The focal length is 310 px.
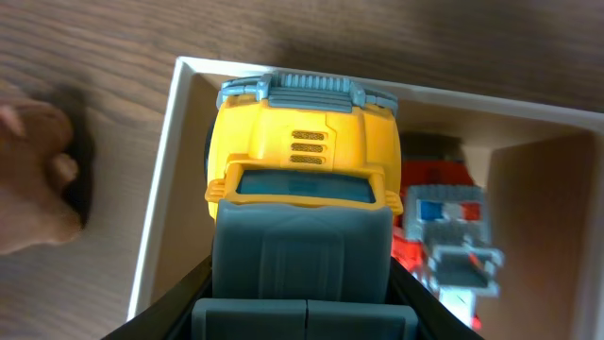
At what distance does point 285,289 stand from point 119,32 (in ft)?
0.904

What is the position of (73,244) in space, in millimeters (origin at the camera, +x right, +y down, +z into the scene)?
(-185, 62, 249)

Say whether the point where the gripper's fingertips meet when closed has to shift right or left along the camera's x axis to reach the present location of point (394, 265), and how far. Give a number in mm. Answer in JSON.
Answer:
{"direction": "right", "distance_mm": 26}

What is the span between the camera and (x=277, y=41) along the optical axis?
23.8cm

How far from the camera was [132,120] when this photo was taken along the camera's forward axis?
248 mm

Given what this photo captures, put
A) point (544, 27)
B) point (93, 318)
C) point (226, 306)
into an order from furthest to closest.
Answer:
1. point (93, 318)
2. point (544, 27)
3. point (226, 306)

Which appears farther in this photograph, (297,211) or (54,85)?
(54,85)

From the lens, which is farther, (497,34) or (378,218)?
(497,34)

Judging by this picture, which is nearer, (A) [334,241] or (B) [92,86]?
(A) [334,241]

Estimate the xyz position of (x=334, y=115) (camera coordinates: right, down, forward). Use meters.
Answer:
(0.009, -0.014, 0.078)

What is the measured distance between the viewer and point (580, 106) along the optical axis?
21.1 cm

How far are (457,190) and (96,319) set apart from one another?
0.918 feet

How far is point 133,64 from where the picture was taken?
0.824 feet

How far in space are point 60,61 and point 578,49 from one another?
1.318 ft

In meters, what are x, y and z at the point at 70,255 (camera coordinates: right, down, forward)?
(-0.187, 0.071, 0.248)

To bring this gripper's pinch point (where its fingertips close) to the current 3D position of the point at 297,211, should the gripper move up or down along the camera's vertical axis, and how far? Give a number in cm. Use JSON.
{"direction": "up", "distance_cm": 2.5}

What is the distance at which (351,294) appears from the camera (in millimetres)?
70

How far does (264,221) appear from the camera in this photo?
68 mm

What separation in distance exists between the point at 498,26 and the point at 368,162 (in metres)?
0.215

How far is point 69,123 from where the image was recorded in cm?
24.7

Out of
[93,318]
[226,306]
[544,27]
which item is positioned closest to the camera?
[226,306]

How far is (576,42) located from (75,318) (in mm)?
431

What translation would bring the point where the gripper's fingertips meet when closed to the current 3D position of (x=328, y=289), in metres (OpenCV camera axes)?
(0.007, -0.007, -0.025)

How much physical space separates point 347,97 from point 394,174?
0.024 meters

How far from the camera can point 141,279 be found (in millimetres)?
140

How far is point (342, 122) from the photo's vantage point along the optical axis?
7.8 cm

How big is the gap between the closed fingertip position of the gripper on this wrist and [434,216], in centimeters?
8.5
